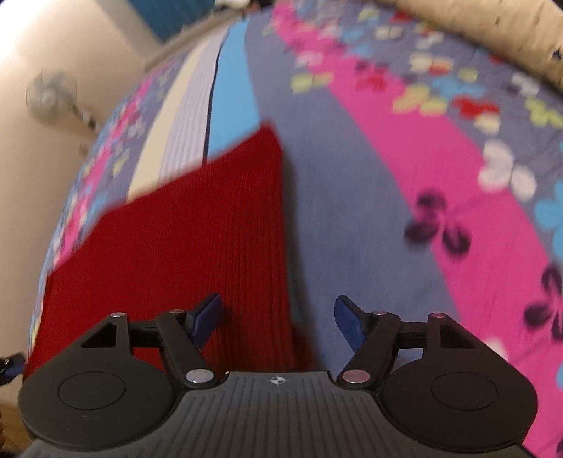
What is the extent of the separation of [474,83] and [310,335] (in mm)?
396

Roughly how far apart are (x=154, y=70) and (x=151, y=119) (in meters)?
1.353

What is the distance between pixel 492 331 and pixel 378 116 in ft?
0.865

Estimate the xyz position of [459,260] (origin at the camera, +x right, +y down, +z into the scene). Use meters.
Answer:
(0.139, 0.023, 0.173)

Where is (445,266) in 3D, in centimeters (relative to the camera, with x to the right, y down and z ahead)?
(12.7, 2.8, 17.6)

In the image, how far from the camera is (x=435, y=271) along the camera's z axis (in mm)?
177

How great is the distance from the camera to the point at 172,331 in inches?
3.03

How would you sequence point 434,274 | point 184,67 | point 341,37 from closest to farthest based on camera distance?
point 434,274 → point 341,37 → point 184,67

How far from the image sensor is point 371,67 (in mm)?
373

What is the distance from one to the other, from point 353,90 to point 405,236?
254mm

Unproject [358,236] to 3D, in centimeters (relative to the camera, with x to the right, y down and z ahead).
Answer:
(6.5, 0.6, 21.9)

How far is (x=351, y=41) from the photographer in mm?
466

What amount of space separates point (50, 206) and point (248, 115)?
1701 millimetres

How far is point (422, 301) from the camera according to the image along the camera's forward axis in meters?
0.171

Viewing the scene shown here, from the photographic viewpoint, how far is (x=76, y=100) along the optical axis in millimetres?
1445

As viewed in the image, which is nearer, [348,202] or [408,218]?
[408,218]

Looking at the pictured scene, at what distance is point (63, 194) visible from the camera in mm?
1394

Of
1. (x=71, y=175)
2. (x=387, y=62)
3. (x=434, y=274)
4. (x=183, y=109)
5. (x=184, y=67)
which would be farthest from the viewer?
(x=71, y=175)

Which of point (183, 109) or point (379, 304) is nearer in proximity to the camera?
point (379, 304)

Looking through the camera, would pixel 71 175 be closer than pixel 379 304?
No

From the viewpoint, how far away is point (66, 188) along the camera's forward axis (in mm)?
1426

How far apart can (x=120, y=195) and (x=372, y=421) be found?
56.8 centimetres

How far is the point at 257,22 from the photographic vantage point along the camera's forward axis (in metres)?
0.919
